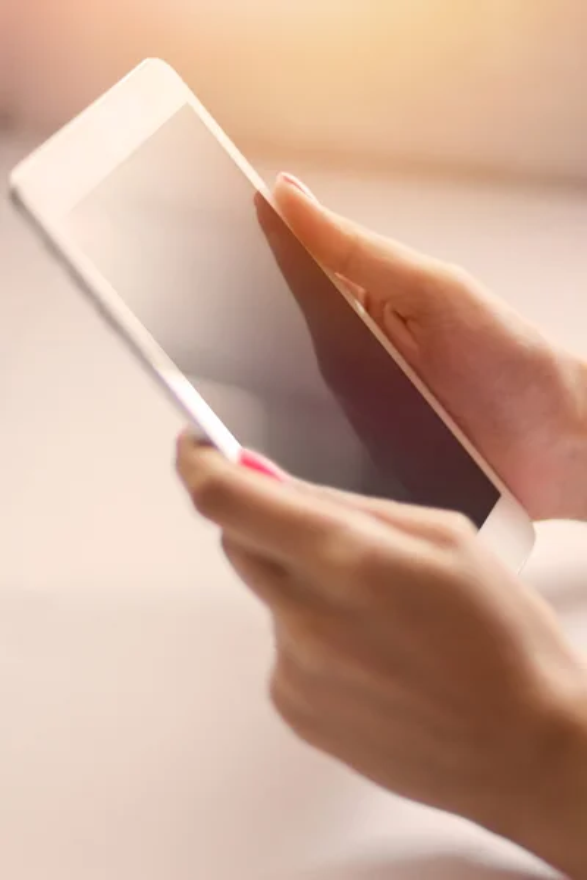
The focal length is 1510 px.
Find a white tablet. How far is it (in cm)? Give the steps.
Pixel: (244, 307)
Edges: (63, 131), (521, 562)
Span in the image = √((521 − 63)² + (562 − 131)²) = 629 px
True span ≈ 18.5 cm
Distance = focal length × true span / span in the image = 1510 × 18.5 / 629 = 44.4 cm
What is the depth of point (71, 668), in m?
0.452
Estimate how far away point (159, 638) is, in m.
0.460
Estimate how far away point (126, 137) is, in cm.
43.2
